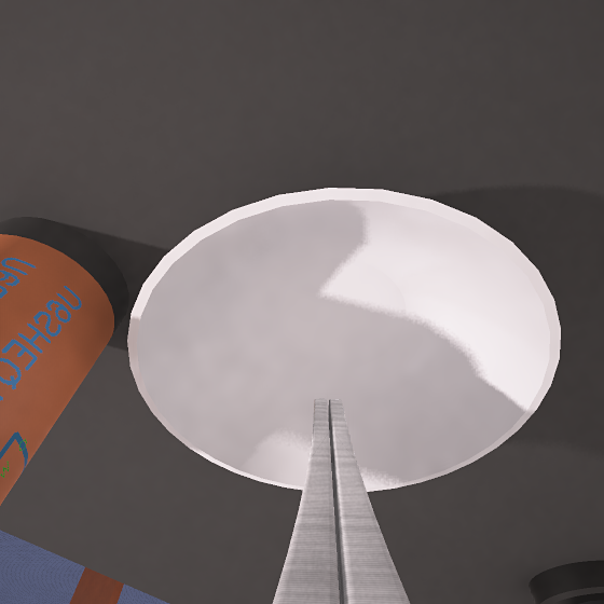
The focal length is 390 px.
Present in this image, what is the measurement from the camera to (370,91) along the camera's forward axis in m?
0.117

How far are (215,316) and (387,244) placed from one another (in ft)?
0.240

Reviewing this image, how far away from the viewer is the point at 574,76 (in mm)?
112

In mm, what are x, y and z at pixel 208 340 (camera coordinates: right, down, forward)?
(-39, 16, 160)

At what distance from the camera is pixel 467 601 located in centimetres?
36.9

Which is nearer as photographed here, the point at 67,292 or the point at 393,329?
the point at 67,292

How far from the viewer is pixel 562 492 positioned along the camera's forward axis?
24.6 centimetres

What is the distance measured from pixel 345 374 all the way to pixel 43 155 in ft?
0.488

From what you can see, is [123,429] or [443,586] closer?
[123,429]

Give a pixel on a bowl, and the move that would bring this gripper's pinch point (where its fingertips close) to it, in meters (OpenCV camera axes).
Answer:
[348,329], offset (0.012, -0.022, 0.038)

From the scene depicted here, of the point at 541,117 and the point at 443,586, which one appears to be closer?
the point at 541,117

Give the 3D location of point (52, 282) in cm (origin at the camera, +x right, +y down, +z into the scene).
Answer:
(-8.4, -0.7, 12.9)

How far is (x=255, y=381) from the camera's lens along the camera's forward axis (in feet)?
0.591

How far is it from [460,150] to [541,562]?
0.347 metres

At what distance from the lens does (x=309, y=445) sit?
0.184 m

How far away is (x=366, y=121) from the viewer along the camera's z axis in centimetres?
12.2

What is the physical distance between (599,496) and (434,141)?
0.855 ft

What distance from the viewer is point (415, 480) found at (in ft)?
0.554
